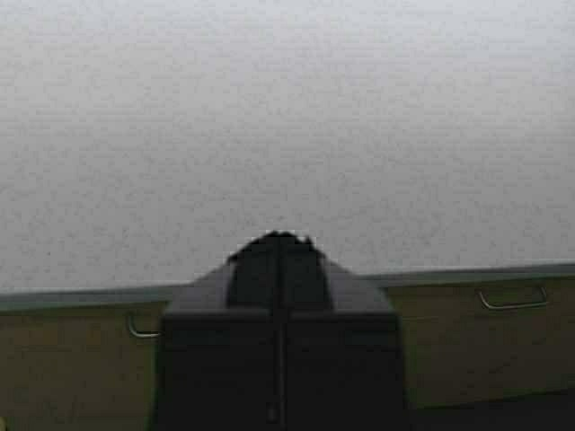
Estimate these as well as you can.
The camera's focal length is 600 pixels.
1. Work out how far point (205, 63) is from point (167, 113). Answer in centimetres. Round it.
9 centimetres
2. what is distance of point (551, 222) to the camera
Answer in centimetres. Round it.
62 centimetres
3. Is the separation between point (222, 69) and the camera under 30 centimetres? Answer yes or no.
No
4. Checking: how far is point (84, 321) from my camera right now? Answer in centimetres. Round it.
49 centimetres
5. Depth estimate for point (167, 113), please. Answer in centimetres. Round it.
58 centimetres
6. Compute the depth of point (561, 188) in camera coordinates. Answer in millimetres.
659 millimetres
